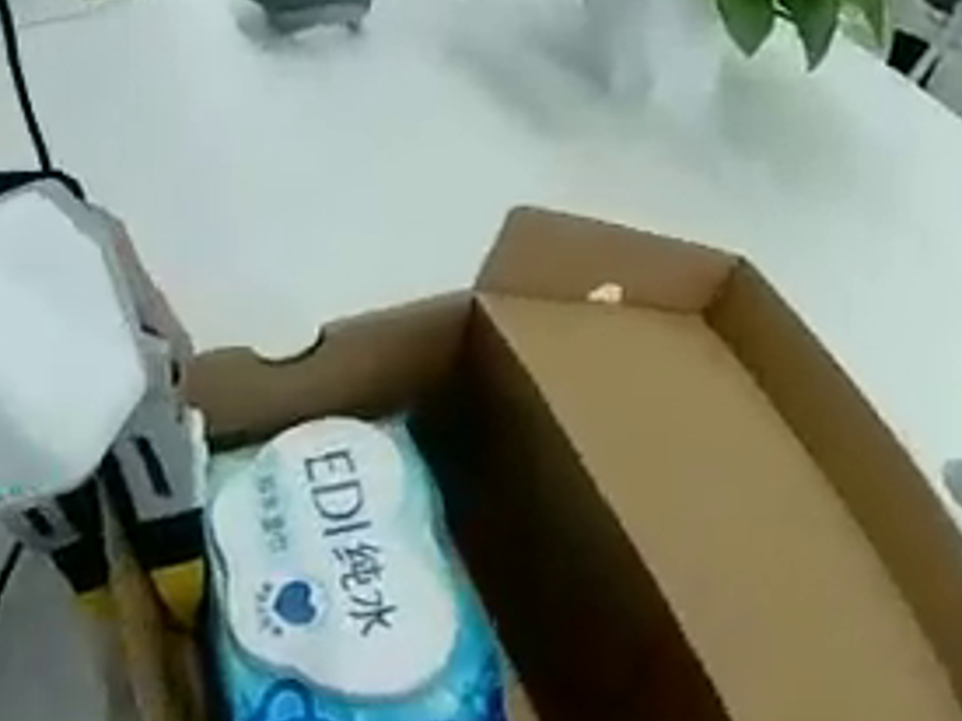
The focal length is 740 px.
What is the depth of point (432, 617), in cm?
22.8
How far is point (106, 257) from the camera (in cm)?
17.7
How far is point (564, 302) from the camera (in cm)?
30.4
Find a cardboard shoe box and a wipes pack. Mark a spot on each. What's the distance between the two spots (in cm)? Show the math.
Cardboard shoe box: at (711, 551), depth ≈ 22.4 cm
Wipes pack: at (351, 645), depth ≈ 22.2 cm
Gap across the image ≈ 12.1 cm
Depth gap = 22.4 − 22.2 = 0.2 cm
Straight-line distance = √(gap across the image² + depth gap²) = √(12.1² + 0.2²) = 12.1 cm
